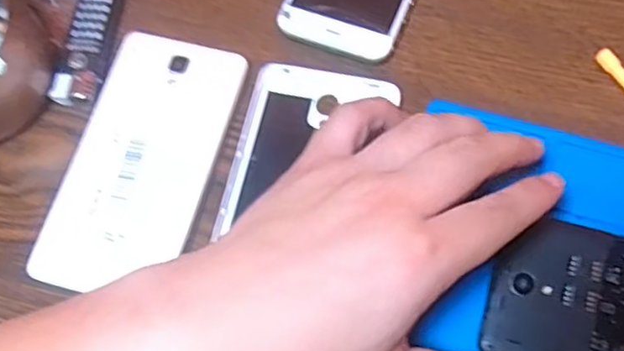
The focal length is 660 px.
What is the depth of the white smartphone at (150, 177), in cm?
34.1
